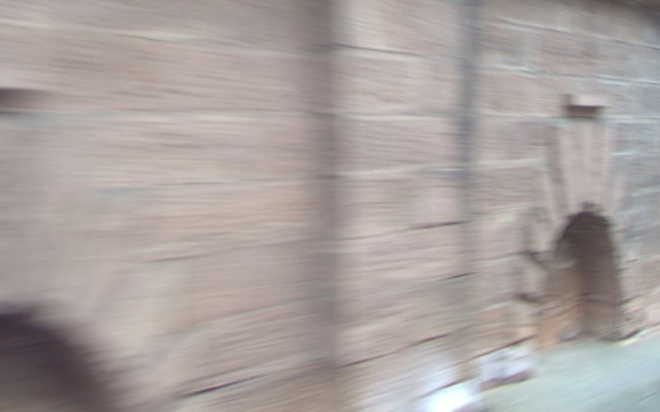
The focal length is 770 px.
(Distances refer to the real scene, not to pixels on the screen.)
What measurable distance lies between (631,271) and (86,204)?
5.22 meters

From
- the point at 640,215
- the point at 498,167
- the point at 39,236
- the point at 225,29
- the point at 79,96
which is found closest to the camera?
the point at 39,236

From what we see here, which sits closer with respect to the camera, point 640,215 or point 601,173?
point 601,173

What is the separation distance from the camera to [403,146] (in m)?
4.01

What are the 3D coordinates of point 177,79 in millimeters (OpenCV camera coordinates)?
(-642, -514, 3157)

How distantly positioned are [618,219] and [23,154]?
17.0 feet

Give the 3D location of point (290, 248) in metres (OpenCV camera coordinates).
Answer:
(-0.20, 0.19, 3.70)

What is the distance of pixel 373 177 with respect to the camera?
3847 millimetres

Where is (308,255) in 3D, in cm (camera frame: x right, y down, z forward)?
(-11, 23, 381)

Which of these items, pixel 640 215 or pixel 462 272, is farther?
pixel 640 215

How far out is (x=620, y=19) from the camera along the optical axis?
21.3 ft

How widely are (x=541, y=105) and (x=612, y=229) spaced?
1.61 m

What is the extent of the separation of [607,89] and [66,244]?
190 inches

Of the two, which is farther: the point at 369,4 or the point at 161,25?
the point at 369,4

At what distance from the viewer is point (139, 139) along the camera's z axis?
300cm

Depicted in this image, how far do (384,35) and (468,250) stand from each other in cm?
133

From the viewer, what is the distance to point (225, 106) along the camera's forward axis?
333 centimetres

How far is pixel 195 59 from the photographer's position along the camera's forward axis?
3203 millimetres

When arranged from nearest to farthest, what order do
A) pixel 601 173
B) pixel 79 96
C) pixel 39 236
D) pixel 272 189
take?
pixel 39 236, pixel 79 96, pixel 272 189, pixel 601 173

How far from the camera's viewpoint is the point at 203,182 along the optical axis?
3.27 metres

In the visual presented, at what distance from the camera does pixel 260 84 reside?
3503mm

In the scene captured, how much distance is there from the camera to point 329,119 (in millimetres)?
3810

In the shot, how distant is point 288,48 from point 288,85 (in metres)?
0.16
